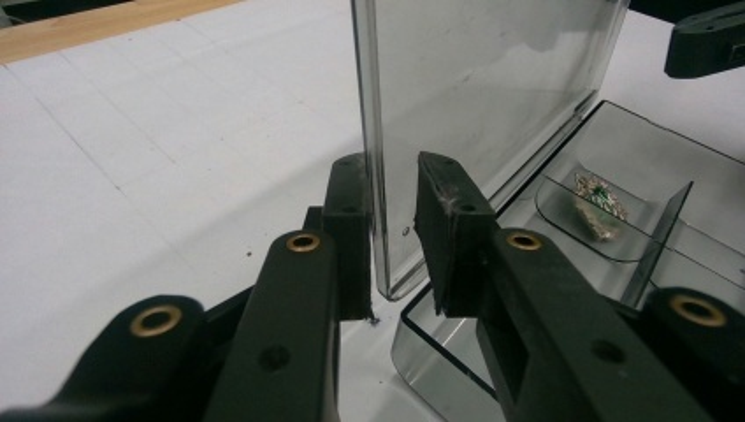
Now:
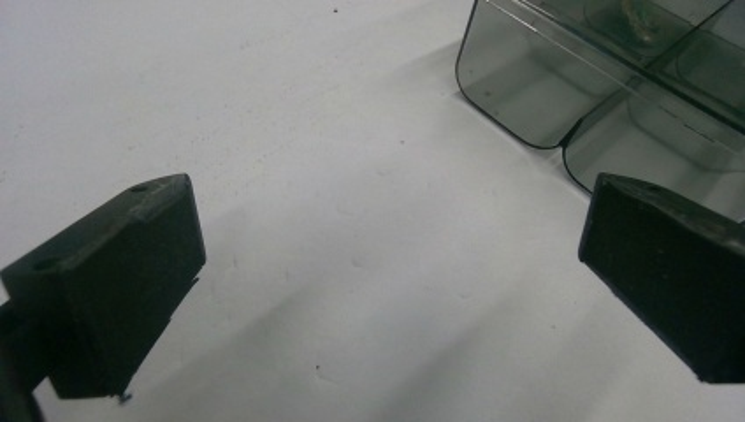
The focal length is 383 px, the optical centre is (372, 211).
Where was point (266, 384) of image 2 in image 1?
out of view
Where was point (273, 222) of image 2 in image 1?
out of view
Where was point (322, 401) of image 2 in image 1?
out of view
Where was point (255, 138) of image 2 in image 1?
out of view
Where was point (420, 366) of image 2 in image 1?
out of view
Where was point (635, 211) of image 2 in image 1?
on the gripper
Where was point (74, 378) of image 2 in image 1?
on the gripper
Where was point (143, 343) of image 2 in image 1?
on the gripper
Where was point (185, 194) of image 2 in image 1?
on the gripper
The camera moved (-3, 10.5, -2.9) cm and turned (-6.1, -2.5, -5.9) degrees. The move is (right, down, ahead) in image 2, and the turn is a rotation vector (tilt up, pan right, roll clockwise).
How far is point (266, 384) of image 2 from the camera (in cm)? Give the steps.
In image 1: out of view, so can't triangulate
Estimated depth: about 10.3 cm
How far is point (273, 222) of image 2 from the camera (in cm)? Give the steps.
In image 1: out of view, so can't triangulate
Estimated depth: about 13.1 cm
